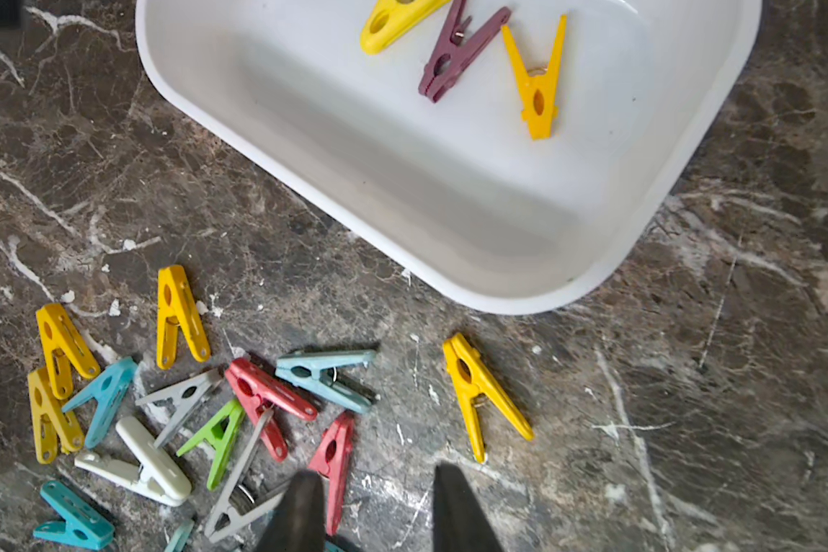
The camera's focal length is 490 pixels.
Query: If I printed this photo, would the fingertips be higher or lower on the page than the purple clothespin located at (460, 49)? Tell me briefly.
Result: The fingertips are lower in the photo.
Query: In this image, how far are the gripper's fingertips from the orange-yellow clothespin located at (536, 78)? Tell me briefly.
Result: approx 190 mm
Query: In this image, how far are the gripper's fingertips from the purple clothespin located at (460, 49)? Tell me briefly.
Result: approx 197 mm
